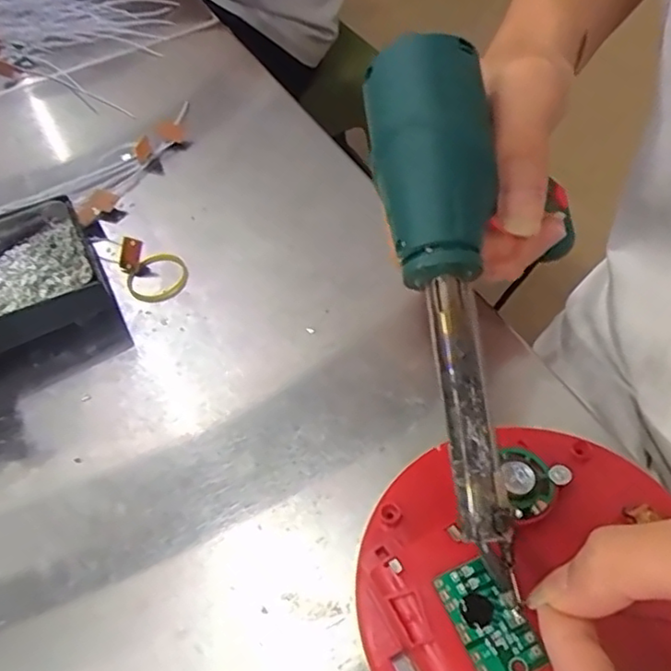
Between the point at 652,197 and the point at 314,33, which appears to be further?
the point at 314,33

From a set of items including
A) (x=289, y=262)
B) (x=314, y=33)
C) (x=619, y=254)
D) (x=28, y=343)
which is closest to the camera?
(x=28, y=343)

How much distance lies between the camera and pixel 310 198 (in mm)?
359

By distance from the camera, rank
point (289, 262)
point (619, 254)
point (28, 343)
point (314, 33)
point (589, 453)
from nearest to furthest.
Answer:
point (589, 453), point (28, 343), point (289, 262), point (619, 254), point (314, 33)

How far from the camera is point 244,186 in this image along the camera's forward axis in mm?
372

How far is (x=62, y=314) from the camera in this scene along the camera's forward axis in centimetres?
30.1

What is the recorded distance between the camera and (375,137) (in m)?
0.227

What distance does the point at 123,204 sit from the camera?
366mm

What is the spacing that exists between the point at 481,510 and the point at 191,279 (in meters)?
0.199

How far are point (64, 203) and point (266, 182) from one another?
11.1 cm

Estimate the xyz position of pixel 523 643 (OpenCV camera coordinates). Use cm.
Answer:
(5.8, 9.5, 19.5)

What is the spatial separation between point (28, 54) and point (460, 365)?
1.415ft

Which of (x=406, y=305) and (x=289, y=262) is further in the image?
(x=406, y=305)

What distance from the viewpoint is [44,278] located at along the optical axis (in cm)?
31.0

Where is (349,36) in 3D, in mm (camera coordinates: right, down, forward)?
(20, -425, 903)

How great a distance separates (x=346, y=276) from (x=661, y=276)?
0.574ft

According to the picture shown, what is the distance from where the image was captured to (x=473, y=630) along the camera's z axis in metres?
0.198

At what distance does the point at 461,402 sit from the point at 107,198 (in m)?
0.260

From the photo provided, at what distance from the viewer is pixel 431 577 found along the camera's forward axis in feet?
0.686

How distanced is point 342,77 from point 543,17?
0.667 meters

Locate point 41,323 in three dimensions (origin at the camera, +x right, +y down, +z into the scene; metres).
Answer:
(-0.139, -0.005, 0.299)

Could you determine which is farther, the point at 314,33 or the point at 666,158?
the point at 314,33

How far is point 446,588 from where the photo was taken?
0.207m
